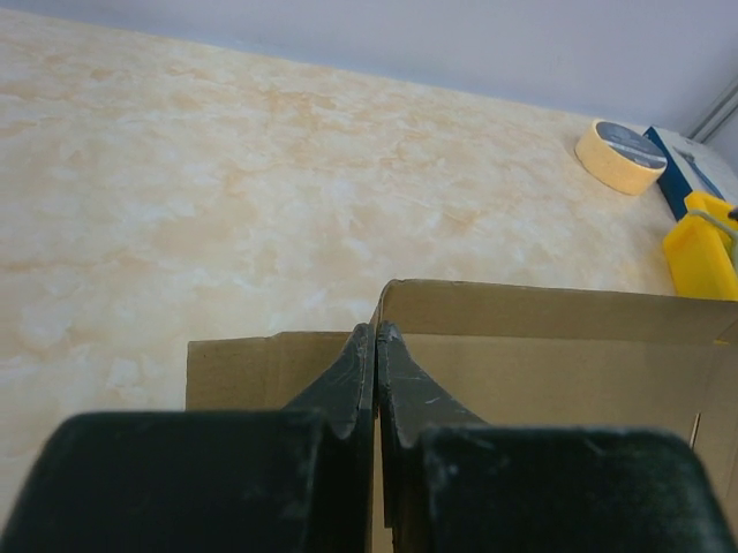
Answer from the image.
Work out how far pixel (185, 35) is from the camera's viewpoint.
approximately 18.7 inches
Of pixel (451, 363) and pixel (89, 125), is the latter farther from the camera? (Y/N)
Y
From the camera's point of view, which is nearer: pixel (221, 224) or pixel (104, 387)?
pixel (104, 387)
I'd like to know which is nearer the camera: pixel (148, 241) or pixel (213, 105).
pixel (148, 241)
